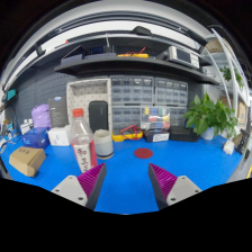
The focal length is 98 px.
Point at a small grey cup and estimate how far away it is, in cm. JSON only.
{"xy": [103, 143], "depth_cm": 37.5}
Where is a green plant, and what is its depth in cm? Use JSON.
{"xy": [209, 116], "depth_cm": 39.8}
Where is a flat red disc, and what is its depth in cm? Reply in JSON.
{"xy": [143, 153], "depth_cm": 43.6}
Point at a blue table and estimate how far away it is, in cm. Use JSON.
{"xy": [130, 175], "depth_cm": 31.2}
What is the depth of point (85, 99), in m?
0.545
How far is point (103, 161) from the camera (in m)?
0.383
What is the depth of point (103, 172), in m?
0.130
